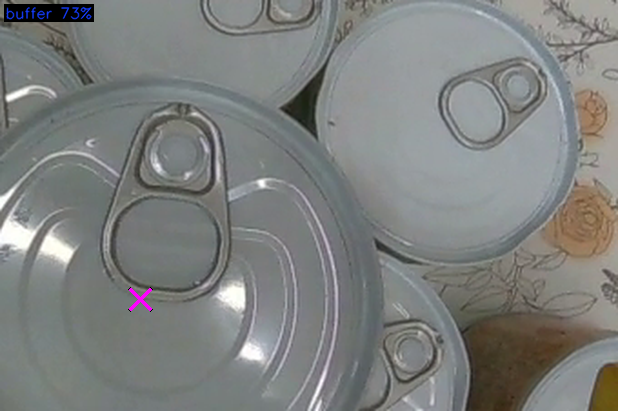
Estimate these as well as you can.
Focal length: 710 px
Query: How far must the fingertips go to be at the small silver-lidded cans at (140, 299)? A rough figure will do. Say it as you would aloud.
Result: one inch
